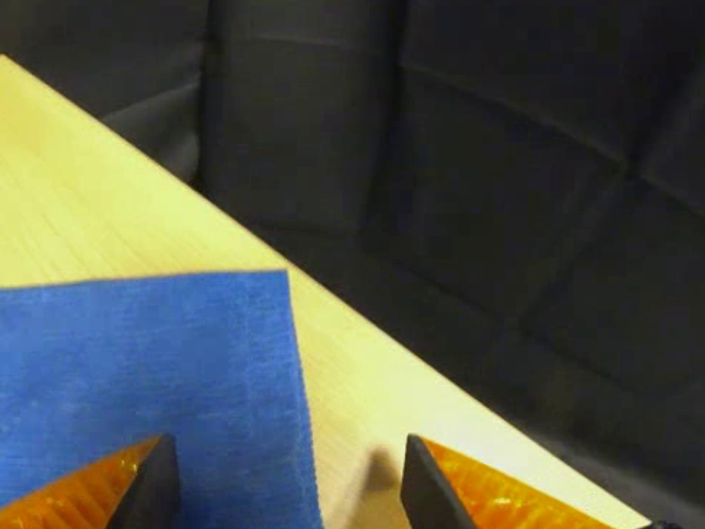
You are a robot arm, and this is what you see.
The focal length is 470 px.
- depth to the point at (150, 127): 60.9 cm
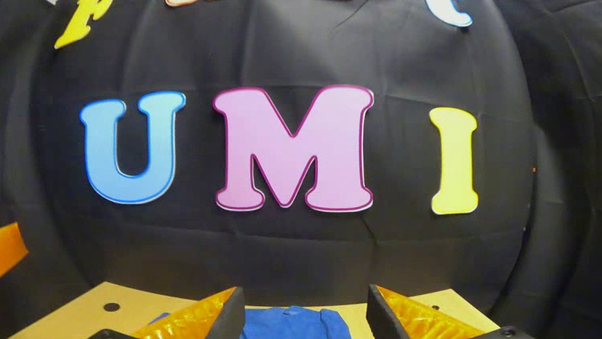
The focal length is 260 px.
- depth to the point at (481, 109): 61.0 cm
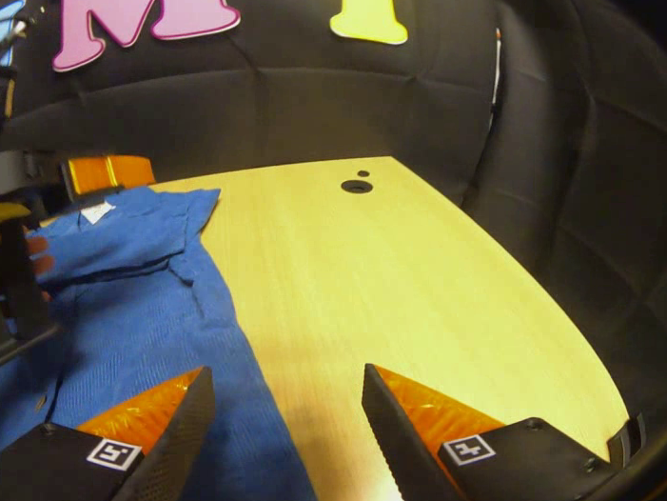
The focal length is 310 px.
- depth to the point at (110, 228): 36.8 cm
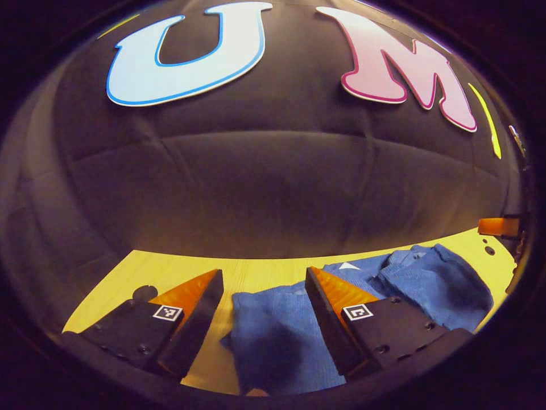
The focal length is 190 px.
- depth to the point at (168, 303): 7.9 cm
